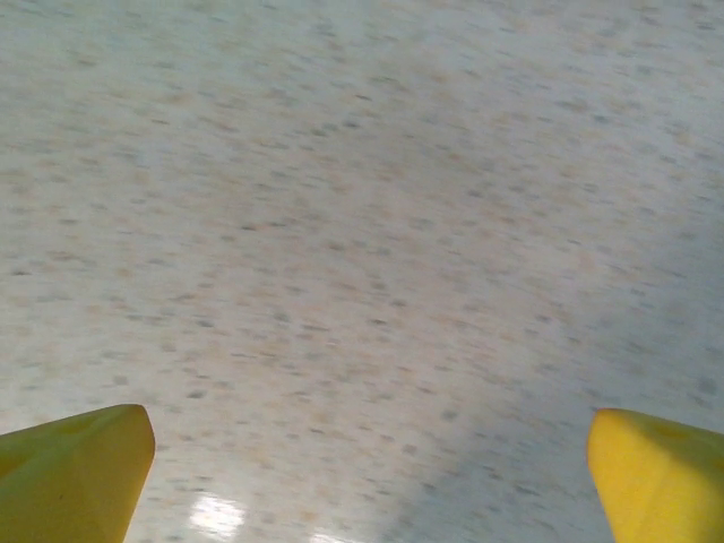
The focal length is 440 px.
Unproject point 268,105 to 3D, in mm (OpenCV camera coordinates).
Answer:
(-35, -62, 165)

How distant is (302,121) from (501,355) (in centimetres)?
11.3

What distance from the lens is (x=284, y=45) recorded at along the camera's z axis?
0.547ft

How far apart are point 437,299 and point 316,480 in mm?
78

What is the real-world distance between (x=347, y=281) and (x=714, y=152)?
146 mm

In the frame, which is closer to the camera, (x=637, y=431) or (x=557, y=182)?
(x=637, y=431)

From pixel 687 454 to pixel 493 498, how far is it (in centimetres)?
10.1

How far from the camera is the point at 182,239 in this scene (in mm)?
163

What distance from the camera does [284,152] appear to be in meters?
0.16

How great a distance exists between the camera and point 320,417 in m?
0.16

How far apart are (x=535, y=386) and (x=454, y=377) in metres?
0.03

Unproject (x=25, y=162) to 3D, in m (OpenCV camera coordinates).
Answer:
(-0.127, -0.041, 0.165)

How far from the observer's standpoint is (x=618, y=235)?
16.2 centimetres

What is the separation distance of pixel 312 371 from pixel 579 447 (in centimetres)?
10.0

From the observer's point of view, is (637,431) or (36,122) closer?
(637,431)

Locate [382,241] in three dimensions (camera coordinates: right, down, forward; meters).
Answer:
(0.008, -0.011, 0.162)

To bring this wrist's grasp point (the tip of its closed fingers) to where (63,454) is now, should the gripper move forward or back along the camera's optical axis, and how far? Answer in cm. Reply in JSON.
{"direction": "back", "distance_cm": 2.3}

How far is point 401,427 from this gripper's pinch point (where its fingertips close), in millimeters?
69

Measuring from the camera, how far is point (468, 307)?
0.16m

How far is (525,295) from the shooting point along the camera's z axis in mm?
160

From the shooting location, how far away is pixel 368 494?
15.6 centimetres

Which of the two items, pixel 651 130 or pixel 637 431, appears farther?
pixel 651 130

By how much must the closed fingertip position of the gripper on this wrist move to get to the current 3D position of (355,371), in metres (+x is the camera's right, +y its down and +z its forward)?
(-0.003, 0.002, 0.066)

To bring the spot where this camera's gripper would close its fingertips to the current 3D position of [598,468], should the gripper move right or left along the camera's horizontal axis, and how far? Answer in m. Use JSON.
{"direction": "right", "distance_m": 0.048}

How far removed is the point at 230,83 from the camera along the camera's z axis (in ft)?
0.55
